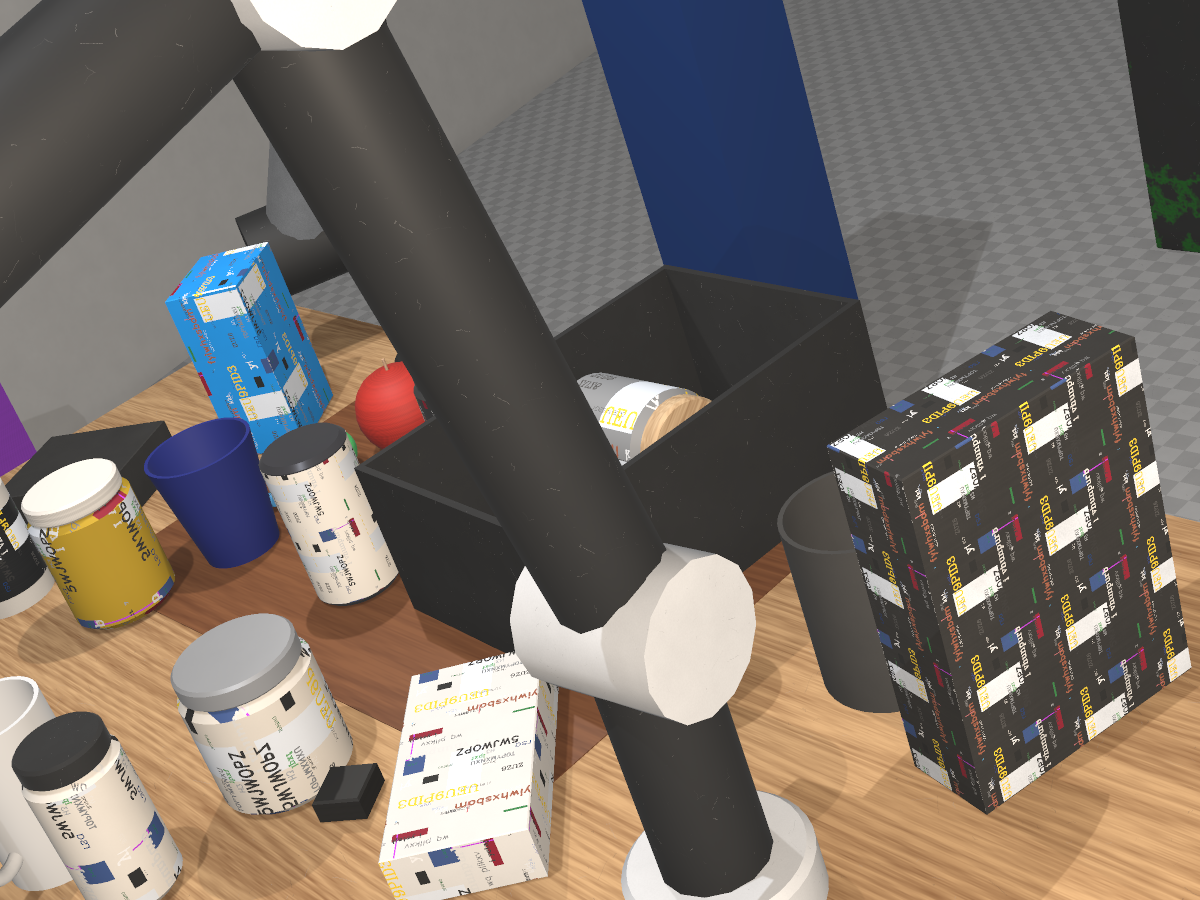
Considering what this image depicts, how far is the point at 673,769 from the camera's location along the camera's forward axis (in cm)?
82.1

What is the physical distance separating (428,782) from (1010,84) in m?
3.53

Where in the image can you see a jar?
(98, 544)

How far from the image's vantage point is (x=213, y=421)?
139.3cm

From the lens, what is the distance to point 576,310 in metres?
3.81

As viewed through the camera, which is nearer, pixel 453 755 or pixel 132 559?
pixel 453 755

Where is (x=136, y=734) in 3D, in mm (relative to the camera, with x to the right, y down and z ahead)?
(-321, 197, 1210)

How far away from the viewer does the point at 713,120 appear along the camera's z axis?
2.43 meters

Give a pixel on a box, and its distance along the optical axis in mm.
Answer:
(250, 343), 1484 mm

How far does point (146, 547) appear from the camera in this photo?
1.34 meters

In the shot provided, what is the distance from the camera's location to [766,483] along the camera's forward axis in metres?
1.16

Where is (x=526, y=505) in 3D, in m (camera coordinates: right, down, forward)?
(-0.031, 0.023, 0.736)

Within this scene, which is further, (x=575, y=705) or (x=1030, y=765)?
(x=575, y=705)

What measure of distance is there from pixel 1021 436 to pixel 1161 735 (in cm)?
19.7

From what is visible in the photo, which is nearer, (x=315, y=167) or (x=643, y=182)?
(x=315, y=167)

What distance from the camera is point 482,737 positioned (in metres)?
1.02

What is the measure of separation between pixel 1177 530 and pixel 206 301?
814mm

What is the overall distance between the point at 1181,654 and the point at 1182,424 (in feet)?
6.21

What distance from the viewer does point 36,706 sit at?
1.06 meters
